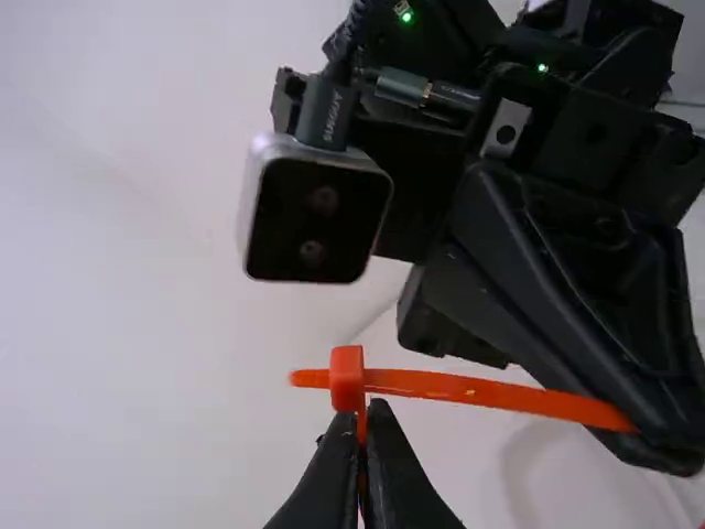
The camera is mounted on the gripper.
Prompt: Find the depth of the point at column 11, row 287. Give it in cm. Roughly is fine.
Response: Approx. 53 centimeters

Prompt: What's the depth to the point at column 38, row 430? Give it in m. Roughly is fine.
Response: Approx. 0.44 meters

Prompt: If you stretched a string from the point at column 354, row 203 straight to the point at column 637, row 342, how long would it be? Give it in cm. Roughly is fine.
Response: Approx. 8 centimeters

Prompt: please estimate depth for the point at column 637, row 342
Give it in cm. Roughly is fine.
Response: Approx. 10 centimeters

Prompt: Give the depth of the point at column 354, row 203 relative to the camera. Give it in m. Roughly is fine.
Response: Approx. 0.13 meters

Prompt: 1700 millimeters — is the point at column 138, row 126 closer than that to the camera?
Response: Yes

